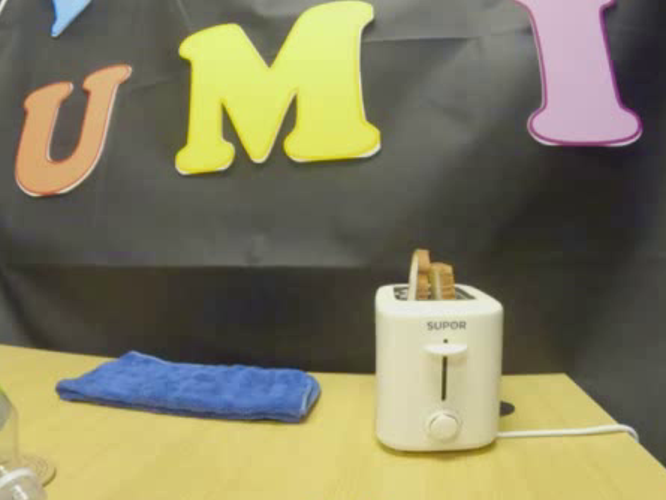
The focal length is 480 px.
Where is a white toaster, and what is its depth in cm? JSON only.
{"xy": [437, 337], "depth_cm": 42.1}
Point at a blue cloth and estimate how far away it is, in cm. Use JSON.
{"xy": [144, 382], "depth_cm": 58.7}
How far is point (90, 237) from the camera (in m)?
0.758
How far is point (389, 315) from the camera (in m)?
0.440
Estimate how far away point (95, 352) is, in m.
0.783
